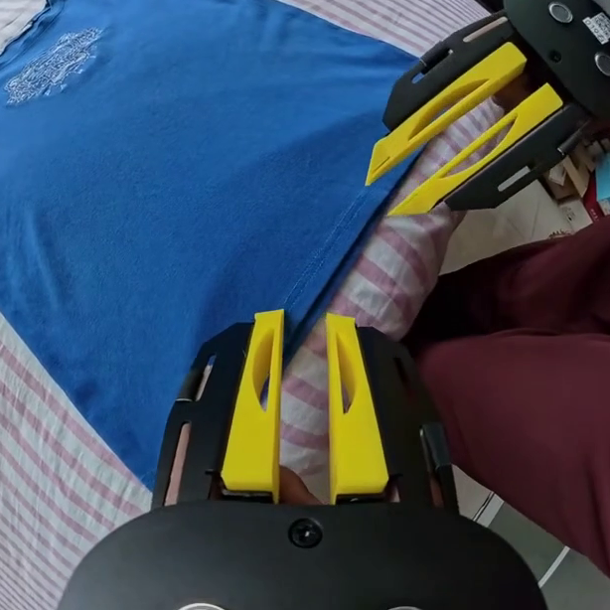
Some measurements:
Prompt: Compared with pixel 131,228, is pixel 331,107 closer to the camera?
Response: Nope.

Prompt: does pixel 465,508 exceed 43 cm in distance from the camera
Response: Yep.

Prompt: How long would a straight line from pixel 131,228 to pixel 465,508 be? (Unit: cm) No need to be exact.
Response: Straight line: 163 cm.

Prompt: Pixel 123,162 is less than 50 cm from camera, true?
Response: Yep.

